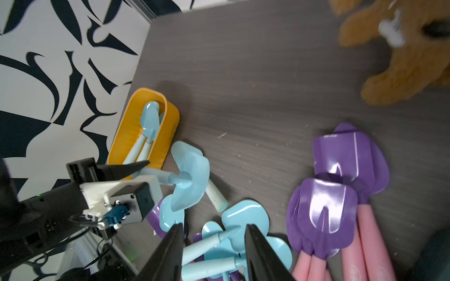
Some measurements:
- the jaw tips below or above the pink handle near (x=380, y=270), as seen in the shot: above
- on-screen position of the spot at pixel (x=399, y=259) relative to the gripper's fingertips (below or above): below
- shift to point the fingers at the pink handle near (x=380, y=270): right 20.1 cm / down 13.2 cm
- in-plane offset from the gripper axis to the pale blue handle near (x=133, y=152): left 24.7 cm / down 14.7 cm
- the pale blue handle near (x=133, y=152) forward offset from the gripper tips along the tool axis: 33.7 cm
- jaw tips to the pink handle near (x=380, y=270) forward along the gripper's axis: 4.7 cm
